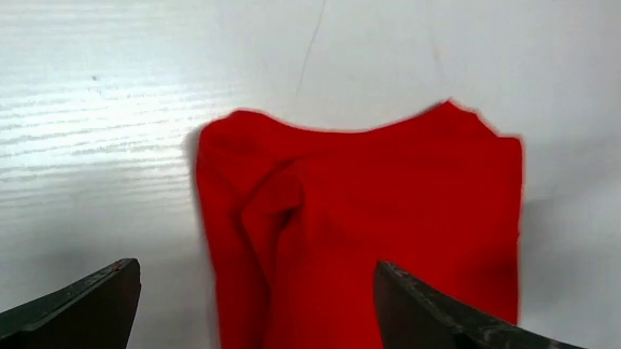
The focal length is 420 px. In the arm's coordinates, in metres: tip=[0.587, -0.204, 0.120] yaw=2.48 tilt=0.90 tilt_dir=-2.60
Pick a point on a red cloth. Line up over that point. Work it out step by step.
Red cloth: pixel (305, 207)
Spot straight below the gripper: (189, 241)
Gap right in the image ≈ 0.056 m
Gap up in the image ≈ 0.019 m
Image right, in the arm's axes = (cos(yaw), sin(yaw)) = (cos(2.48), sin(2.48)) = (-0.789, 0.614)
Image up, in the arm's axes = (-sin(yaw), cos(yaw)) = (-0.614, -0.789)
Move = gap right × image right + gap up × image up = 0.056 × (-0.789, 0.614) + 0.019 × (-0.614, -0.789) = (-0.056, 0.019) m
Goal = tip + move = (0.587, -0.204) + (-0.056, 0.019) = (0.531, -0.185) m
Distance to move = √((-0.056)² + 0.019²) = 0.059 m
Lined up already (within 0.02 m)? 0.059 ≥ 0.02, so no
